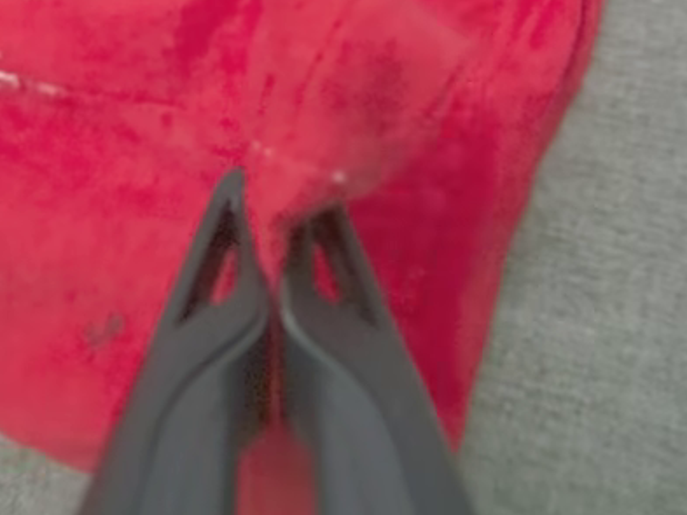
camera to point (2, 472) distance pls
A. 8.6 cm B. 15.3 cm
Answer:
B.
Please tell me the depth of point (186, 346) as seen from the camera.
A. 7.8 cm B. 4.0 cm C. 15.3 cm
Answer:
A.
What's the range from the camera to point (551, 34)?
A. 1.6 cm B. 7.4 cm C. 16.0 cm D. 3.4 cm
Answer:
C.
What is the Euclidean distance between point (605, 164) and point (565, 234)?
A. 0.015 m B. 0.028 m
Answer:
A.
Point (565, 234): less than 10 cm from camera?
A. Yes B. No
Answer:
B.
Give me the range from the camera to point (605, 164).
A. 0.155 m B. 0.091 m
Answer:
A.
